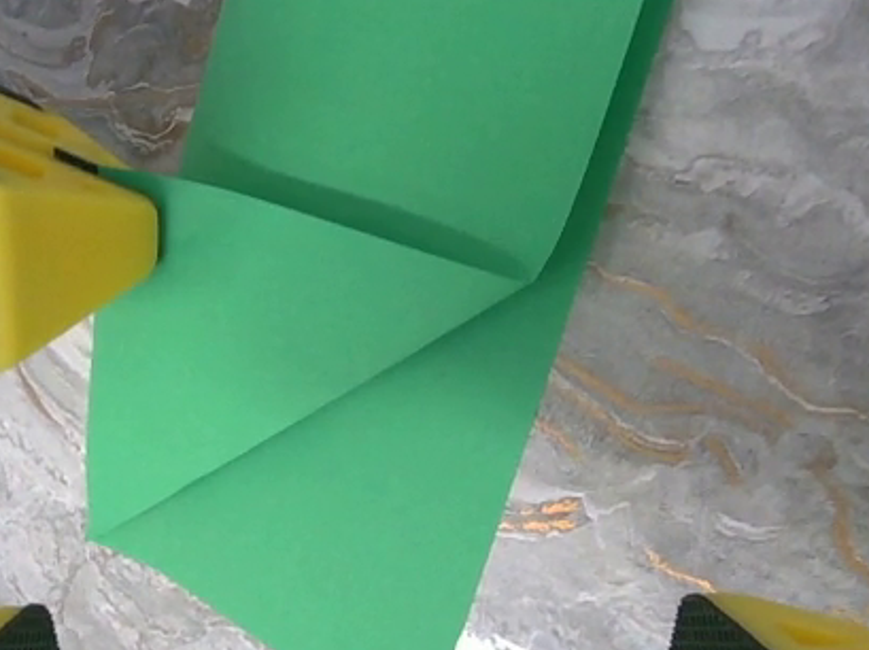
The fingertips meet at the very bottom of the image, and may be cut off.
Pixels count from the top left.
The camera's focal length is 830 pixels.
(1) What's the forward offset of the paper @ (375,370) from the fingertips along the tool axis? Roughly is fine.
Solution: That'd be 7 cm.
